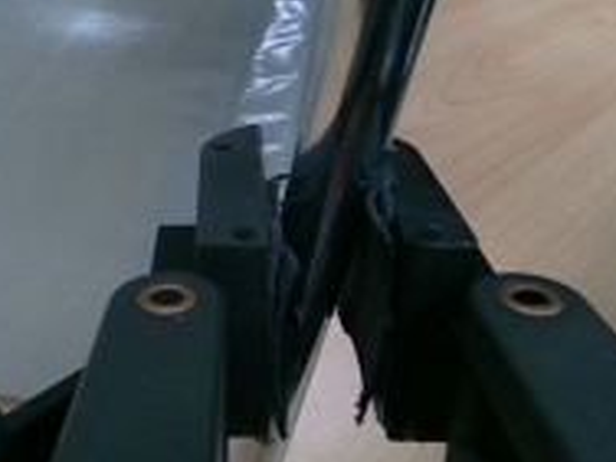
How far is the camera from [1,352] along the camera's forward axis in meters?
0.169

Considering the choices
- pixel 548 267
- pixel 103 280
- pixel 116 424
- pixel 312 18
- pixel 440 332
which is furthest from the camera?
pixel 312 18

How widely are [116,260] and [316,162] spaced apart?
124 millimetres

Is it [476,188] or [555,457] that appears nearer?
[555,457]

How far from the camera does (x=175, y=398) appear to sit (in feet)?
0.200

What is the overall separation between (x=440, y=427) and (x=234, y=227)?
0.035 meters

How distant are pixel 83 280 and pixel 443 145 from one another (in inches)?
5.79

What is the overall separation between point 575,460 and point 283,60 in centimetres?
25.8

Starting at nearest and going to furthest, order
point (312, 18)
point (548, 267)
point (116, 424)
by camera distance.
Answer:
point (116, 424)
point (548, 267)
point (312, 18)

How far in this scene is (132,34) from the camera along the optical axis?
285mm

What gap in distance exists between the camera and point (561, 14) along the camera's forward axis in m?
0.388

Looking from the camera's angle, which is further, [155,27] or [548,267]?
[155,27]

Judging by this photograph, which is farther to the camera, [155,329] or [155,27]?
[155,27]

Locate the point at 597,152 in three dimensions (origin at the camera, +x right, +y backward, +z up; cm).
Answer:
(11.4, -29.3, 3.2)

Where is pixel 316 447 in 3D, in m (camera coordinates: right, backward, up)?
(0.001, -0.172, -0.050)

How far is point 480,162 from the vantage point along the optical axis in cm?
27.1

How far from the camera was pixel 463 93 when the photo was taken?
1.003 ft

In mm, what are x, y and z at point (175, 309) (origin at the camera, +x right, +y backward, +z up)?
(-14, -73, -8)

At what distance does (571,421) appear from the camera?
0.061 m

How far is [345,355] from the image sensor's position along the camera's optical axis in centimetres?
19.3

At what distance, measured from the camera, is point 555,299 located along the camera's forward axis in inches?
3.08
